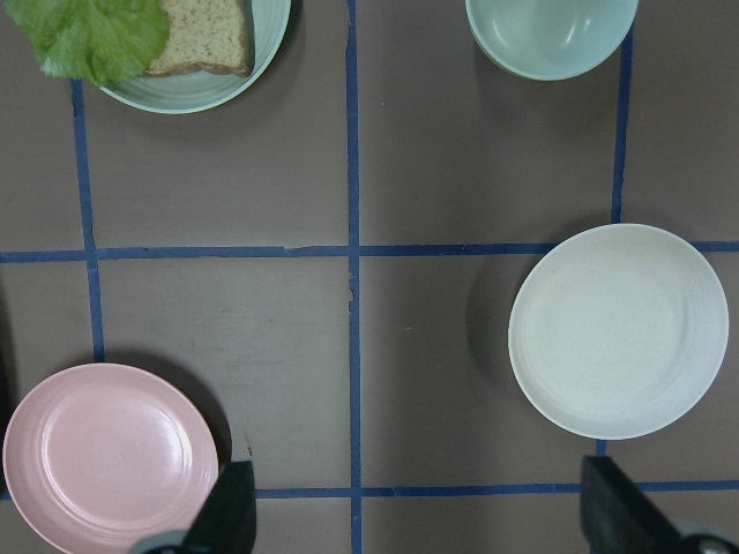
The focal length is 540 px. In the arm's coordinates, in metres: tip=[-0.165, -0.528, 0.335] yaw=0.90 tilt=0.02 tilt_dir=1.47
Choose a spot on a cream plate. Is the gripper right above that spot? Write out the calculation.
Cream plate: pixel (619, 328)
Going straight down, the gripper lands at: (381, 303)
Gap right in the image: about 0.224 m
Gap up in the image: about -0.030 m
Image right, in the arm's axes = (cos(yaw), sin(yaw)) = (cos(0.90), sin(0.90)) = (0.622, 0.783)
Image up, in the arm's axes = (-sin(yaw), cos(yaw)) = (-0.783, 0.622)
Move = gap right * image right + gap up * image up = 0.224 * (0.622, 0.783) + (-0.030) * (-0.783, 0.622) = (0.163, 0.157) m
Goal = tip + move = (-0.165, -0.528) + (0.163, 0.157) = (-0.002, -0.371) m
Distance to move = sqrt(0.163^2 + 0.157^2) = 0.226 m
Lined up (within 0.02 m)? 0.226 >= 0.02, so no
